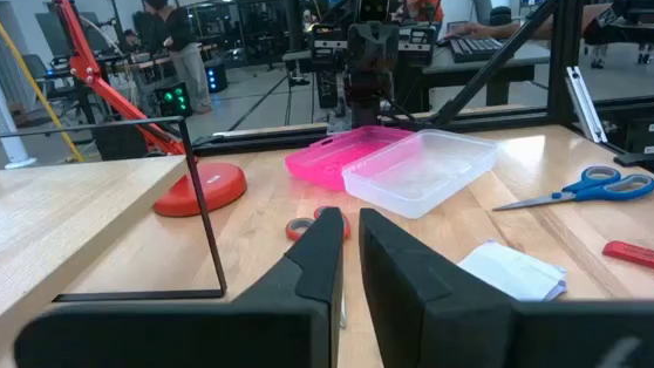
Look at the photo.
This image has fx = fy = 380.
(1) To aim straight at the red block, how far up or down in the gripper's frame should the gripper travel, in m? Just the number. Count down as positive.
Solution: 0.140
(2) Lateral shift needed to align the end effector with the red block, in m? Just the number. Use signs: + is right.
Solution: 0.268
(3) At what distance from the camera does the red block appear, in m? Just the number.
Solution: 0.345
